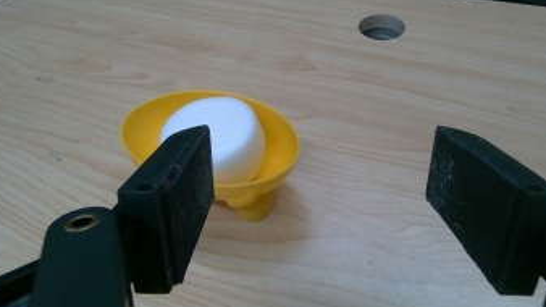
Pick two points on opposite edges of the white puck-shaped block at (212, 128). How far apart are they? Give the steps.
Physical size ≈ 6.6 cm
Edge pixels: (183, 106), (260, 165)
Size in pixels = √((260 − 183)² + (165 − 106)²) = 97 px
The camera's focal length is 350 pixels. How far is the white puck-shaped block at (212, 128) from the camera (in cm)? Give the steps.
Depth = focal length × physical size / size in pixels = 350 × 6.6 / 97 = 23.8 cm
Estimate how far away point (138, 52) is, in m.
0.39
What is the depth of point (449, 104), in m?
0.30
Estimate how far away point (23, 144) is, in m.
0.32
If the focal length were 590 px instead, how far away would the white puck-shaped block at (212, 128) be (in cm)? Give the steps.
Depth = focal length × physical size / size in pixels = 590 × 6.6 / 97 = 40.1 cm
